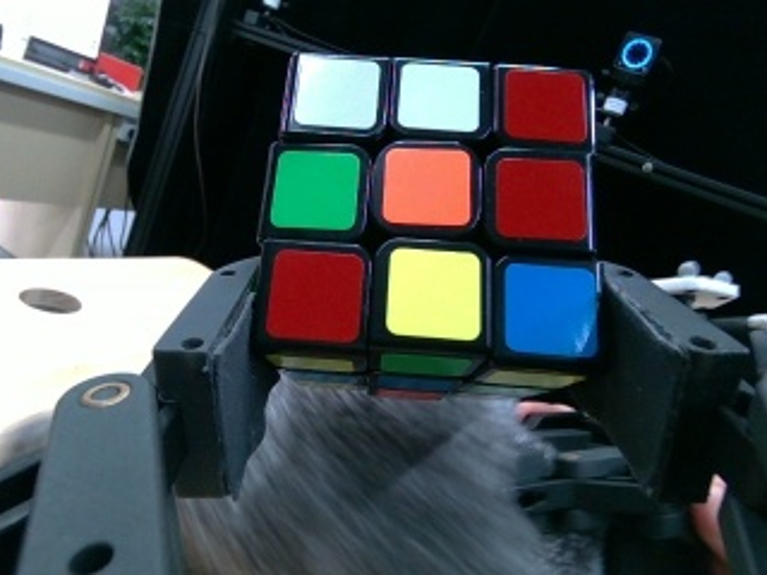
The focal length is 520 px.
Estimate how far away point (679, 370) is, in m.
0.066
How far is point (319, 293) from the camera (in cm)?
8.6
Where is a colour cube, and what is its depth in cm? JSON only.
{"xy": [427, 291], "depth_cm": 8.2}
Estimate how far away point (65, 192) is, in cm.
169.8
